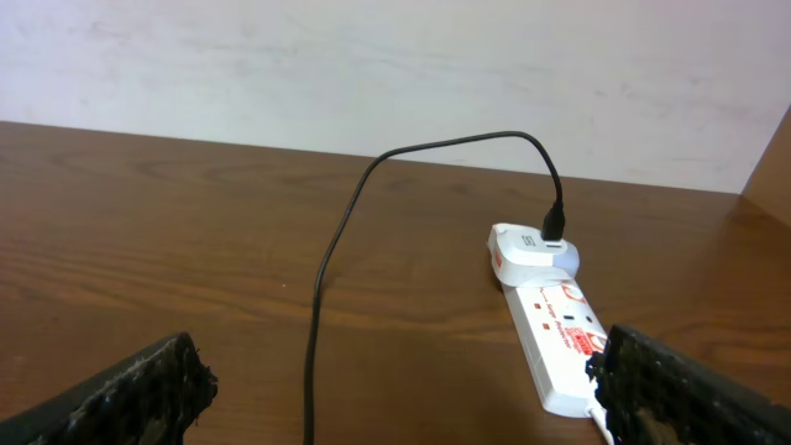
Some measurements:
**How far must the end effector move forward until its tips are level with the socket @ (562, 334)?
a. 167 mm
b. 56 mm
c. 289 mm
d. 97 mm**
a. 167 mm

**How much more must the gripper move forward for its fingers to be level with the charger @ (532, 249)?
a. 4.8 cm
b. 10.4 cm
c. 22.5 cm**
c. 22.5 cm

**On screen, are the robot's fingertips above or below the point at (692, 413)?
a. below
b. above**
b. above

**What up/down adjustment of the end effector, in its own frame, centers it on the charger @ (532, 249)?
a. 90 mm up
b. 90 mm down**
b. 90 mm down

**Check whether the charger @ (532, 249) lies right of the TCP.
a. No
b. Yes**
b. Yes

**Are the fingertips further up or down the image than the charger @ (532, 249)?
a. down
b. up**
a. down

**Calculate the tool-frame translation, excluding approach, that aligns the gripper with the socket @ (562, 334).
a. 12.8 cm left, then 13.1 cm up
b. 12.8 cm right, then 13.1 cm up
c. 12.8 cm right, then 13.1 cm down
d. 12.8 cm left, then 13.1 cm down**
c. 12.8 cm right, then 13.1 cm down

